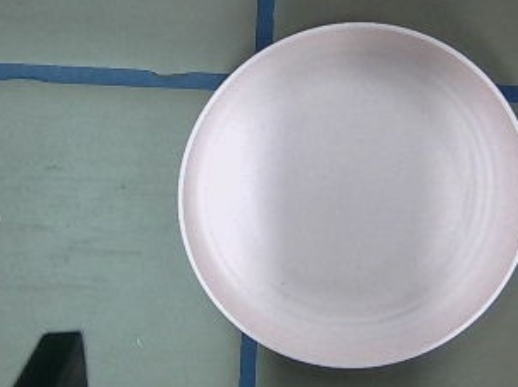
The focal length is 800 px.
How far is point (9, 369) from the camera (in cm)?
49.0
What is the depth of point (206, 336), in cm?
48.8
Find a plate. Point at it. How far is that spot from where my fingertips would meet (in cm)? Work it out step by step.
Where the fingertips would meet: pixel (325, 350), depth ≈ 15.9 cm
Plate: pixel (354, 185), depth ≈ 46.6 cm
Forward = object depth - fingertip depth = 46.6 - 15.9 = 30.7 cm
Right of the fingertips ≈ 3.9 cm
Down from the fingertips ≈ -2.1 cm
Total distance = √(forward² + right² + down²) = √(30.7² + 3.9² + (-2.1)²) = 31.0 cm
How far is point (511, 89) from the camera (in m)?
0.459
